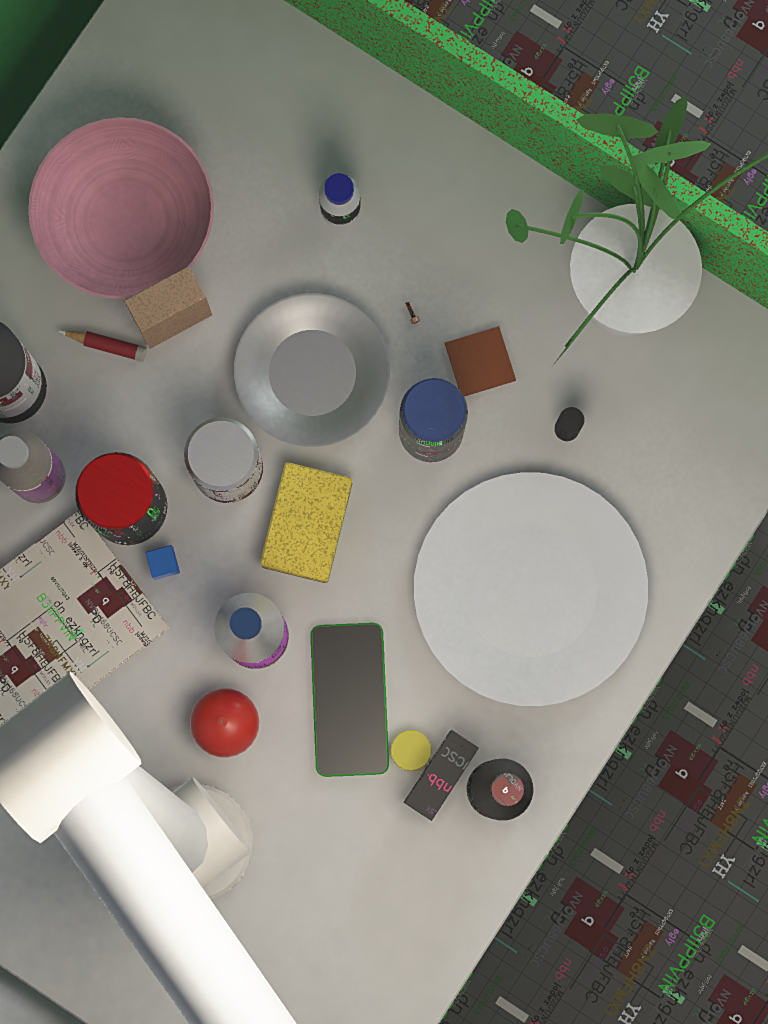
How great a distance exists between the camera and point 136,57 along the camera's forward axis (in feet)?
8.277

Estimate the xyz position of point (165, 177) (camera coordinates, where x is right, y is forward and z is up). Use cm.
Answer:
(-23.0, 249.5, 35.2)

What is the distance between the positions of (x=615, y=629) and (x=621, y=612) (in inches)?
0.73

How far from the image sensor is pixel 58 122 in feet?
8.250

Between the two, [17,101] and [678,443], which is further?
[17,101]

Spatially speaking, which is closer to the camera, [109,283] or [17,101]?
[109,283]

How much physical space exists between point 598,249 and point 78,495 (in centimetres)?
56.5

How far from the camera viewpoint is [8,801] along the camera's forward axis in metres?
1.789

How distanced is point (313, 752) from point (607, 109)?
1.289 metres

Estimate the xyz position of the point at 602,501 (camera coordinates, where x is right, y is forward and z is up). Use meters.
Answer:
(0.226, 2.447, 0.011)

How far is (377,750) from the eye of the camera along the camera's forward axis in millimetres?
2430

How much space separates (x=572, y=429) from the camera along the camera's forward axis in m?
2.415

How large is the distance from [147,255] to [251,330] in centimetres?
13.9

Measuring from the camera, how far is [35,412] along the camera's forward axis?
2475 mm

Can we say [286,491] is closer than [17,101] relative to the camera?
Yes

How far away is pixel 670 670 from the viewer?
326.4 centimetres

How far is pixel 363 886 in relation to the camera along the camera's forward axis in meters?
2.422
